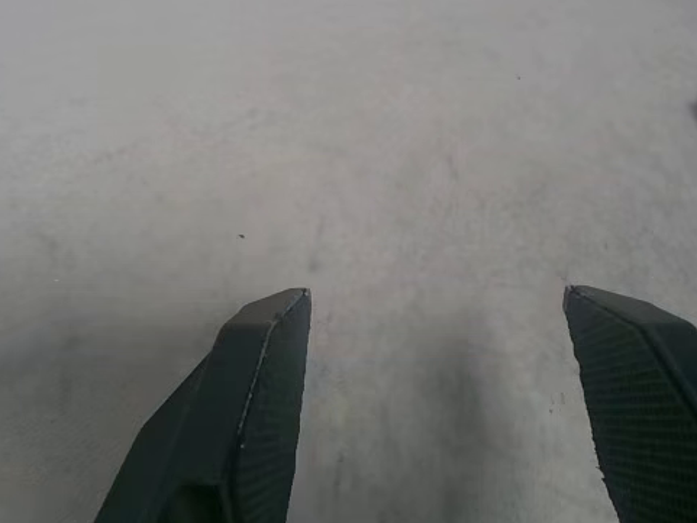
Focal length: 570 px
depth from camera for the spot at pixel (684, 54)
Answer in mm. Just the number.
236
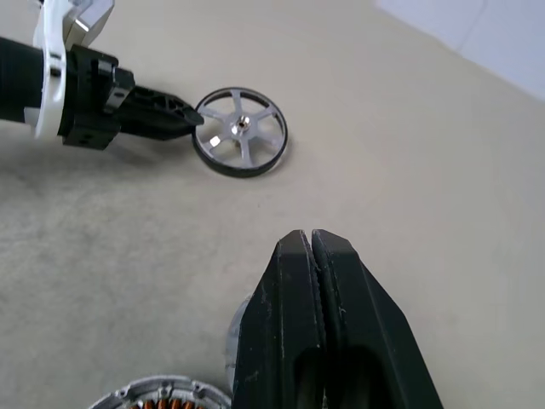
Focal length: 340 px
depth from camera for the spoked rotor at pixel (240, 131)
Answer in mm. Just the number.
297
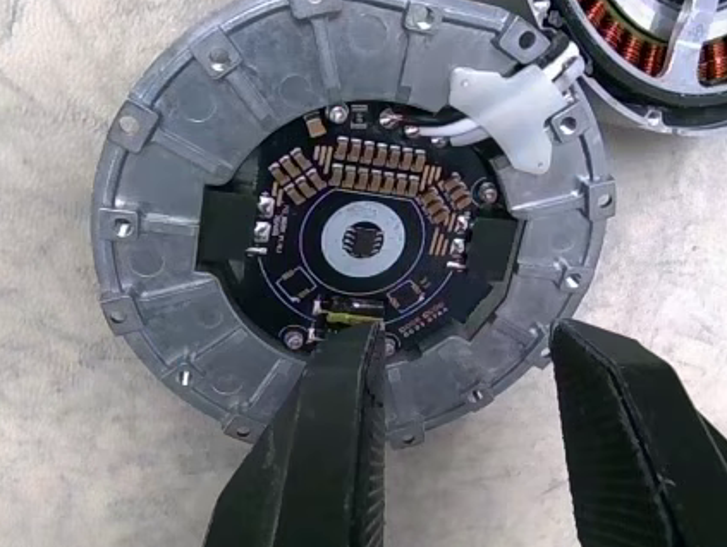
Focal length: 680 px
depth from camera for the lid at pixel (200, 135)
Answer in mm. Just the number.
93
